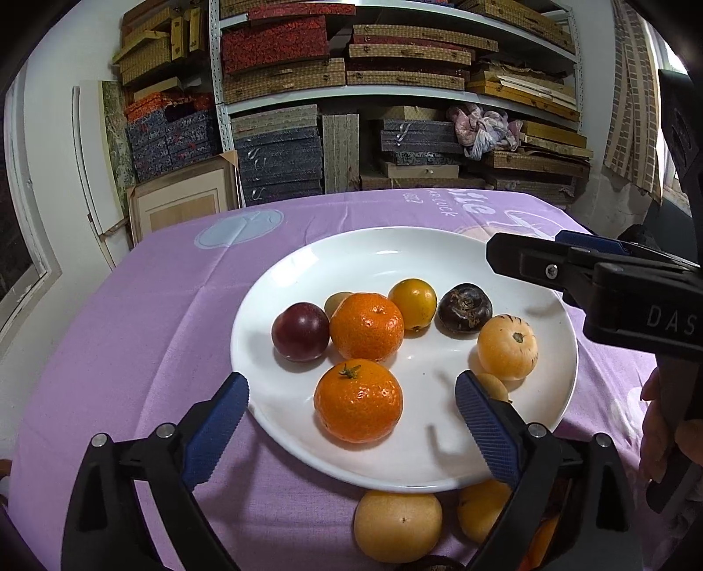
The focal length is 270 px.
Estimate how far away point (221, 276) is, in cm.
30.5
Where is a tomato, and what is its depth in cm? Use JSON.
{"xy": [509, 353], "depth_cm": 14.5}
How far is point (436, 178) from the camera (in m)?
1.141
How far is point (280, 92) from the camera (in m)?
0.866
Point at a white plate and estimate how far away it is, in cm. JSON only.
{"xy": [430, 453], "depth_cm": 12.7}
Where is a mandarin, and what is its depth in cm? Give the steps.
Position in the image: (367, 328)
Edge pixels: (330, 327), (404, 327)
Size in pixels = 404 − 330 = 74 px
True size ≈ 4.6 cm
Distance = focal length × true size / size in pixels = 270 × 4.6 / 74 = 16.8 cm
